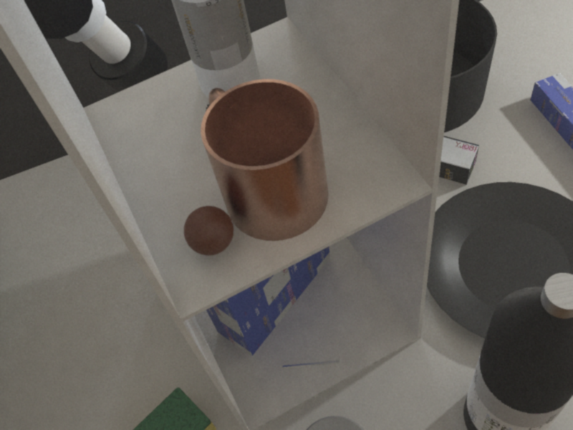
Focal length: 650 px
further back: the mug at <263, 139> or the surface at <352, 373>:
the surface at <352, 373>
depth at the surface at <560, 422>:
72.8 centimeters
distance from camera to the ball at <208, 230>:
50.2 centimeters
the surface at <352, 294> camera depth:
84.1 centimeters
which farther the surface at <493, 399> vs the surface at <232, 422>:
the surface at <232, 422>
